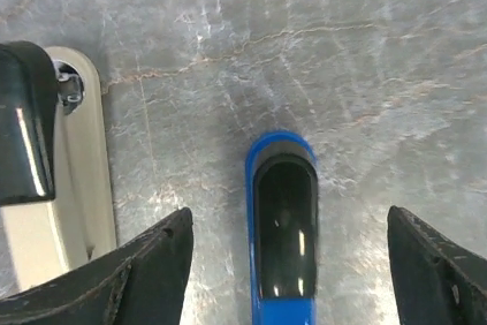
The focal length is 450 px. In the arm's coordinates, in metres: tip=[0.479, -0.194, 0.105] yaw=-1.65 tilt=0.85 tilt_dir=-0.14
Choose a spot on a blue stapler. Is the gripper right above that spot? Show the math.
Blue stapler: pixel (283, 276)
Spot straight below the gripper: (284, 208)
Gap right in the image ≈ 0.000 m
Gap up in the image ≈ -0.029 m
Image right, in the arm's axes = (cos(yaw), sin(yaw)) = (cos(-1.65), sin(-1.65)) = (-0.079, -0.997)
Image up, in the arm's axes = (-sin(yaw), cos(yaw)) = (0.997, -0.079)
Move = gap right × image right + gap up × image up = 0.000 × (-0.079, -0.997) + (-0.029) × (0.997, -0.079) = (-0.029, 0.002) m
Goal = tip + move = (0.479, -0.194) + (-0.029, 0.002) = (0.450, -0.192) m
Distance to move = √((-0.029)² + 0.002²) = 0.029 m
Lined up (within 0.02 m)? 0.029 ≥ 0.02, so no
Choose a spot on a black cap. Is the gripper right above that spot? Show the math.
Black cap: pixel (47, 172)
Spot straight below the gripper: (284, 208)
Gap right in the image ≈ -0.097 m
Gap up in the image ≈ 0.015 m
Image right, in the arm's axes = (cos(yaw), sin(yaw)) = (cos(-1.65), sin(-1.65)) = (-0.079, -0.997)
Image up, in the arm's axes = (-sin(yaw), cos(yaw)) = (0.997, -0.079)
Move = gap right × image right + gap up × image up = -0.097 × (-0.079, -0.997) + 0.015 × (0.997, -0.079) = (0.023, 0.096) m
Goal = tip + move = (0.479, -0.194) + (0.023, 0.096) = (0.502, -0.098) m
Distance to move = √(0.023² + 0.096²) = 0.099 m
Lined up (within 0.02 m)? 0.099 ≥ 0.02, so no
